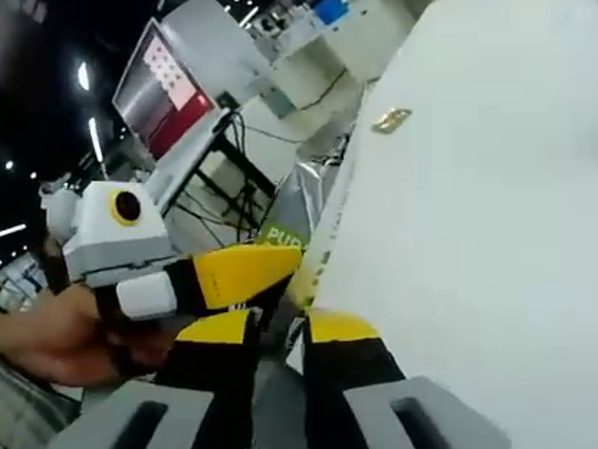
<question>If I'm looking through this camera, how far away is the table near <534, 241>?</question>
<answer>Estimated at 187 millimeters.</answer>
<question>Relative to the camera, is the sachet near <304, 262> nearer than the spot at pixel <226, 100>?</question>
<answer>yes</answer>
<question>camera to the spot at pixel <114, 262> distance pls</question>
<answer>I'd say 166 millimeters.</answer>
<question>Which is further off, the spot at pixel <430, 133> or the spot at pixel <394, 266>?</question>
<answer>I'd go with the spot at pixel <430, 133>.</answer>
